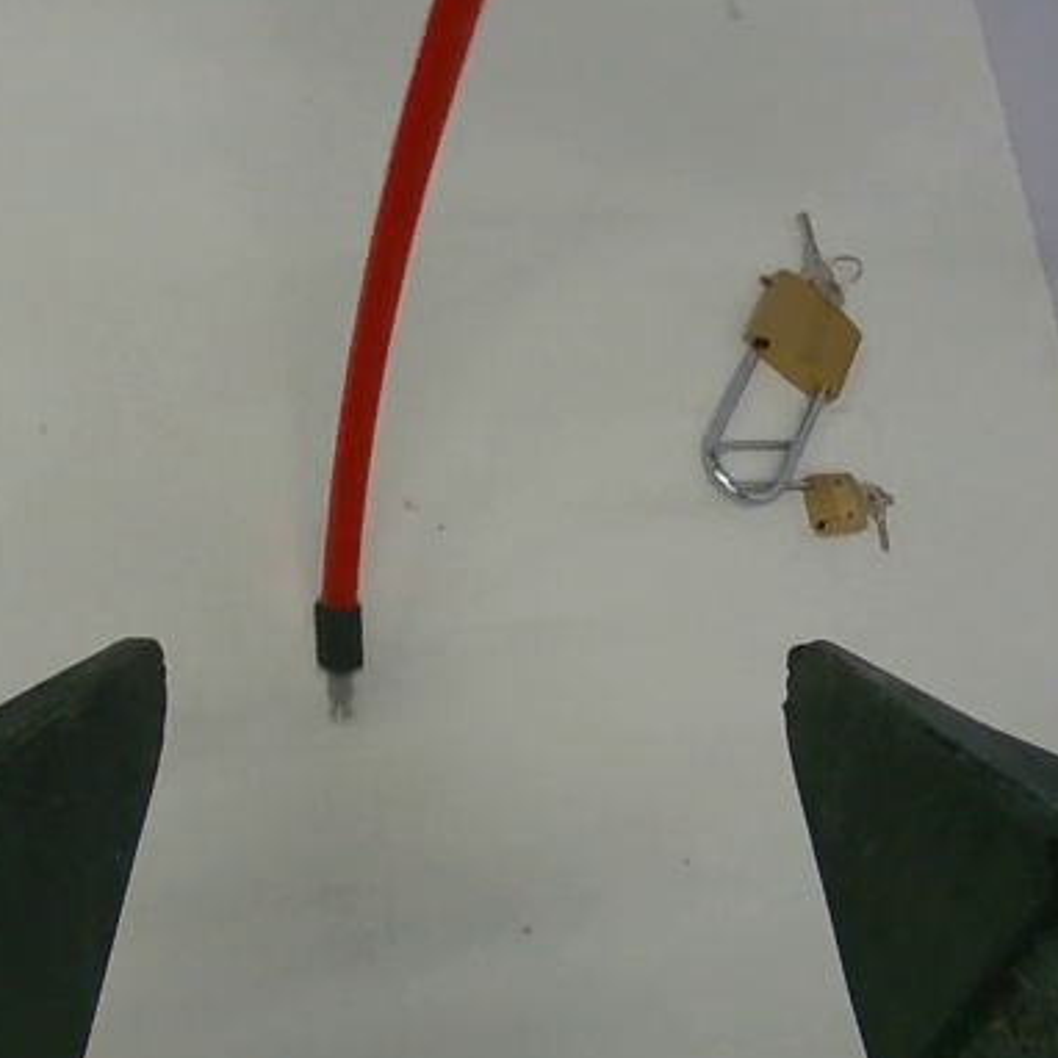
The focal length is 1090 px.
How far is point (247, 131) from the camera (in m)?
0.46
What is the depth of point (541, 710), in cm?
44.7
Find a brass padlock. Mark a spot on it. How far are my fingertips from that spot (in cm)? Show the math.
Where the fingertips would meet: pixel (472, 671), depth ≈ 14.9 cm
Brass padlock: pixel (796, 330), depth ≈ 53.9 cm
Forward = object depth − fingertip depth = 53.9 − 14.9 = 39.0 cm
Right of the fingertips ≈ 15.9 cm
Down from the fingertips ≈ -12.1 cm
Total distance = √(forward² + right² + down²) = √(39.0² + 15.9² + (-12.1)²) = 43.8 cm
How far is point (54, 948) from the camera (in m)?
0.11
